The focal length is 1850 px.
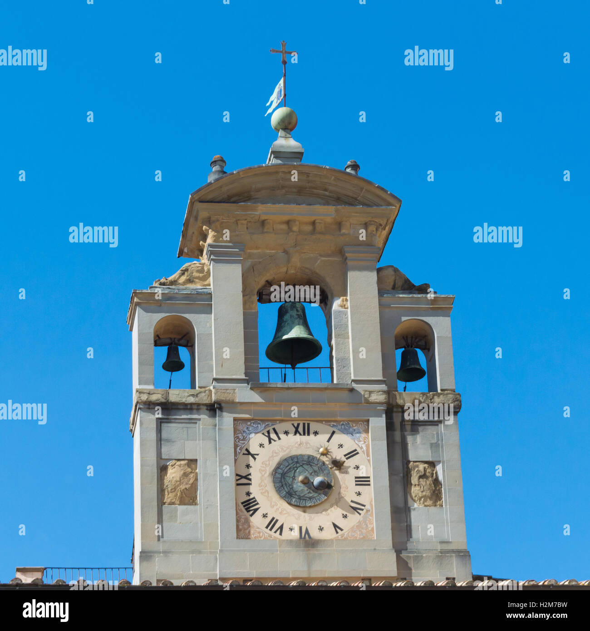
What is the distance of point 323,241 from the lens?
38312mm

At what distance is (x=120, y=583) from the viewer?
3253cm

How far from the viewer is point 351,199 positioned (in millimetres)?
38688

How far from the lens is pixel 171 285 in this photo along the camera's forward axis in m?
37.7

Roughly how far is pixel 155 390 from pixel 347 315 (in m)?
4.33

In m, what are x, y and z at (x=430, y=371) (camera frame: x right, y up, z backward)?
(2.78, -1.15, -38.06)

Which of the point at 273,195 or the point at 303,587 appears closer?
the point at 303,587

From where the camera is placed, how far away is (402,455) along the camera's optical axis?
3669 cm

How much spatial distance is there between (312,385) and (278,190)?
174 inches

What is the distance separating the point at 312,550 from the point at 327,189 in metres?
7.80

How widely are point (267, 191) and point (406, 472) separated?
6596 millimetres

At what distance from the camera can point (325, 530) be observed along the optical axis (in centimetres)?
3569

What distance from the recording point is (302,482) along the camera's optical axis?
36000mm

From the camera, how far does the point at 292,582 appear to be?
34.9 meters

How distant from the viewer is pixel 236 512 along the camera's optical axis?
35531mm

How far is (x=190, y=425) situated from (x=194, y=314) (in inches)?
95.7

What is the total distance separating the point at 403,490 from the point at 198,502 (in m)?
4.08

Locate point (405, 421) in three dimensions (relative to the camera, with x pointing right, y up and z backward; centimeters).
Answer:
(221, -212, -3694)

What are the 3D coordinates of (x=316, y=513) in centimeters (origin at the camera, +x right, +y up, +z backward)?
(41, -383, -3584)
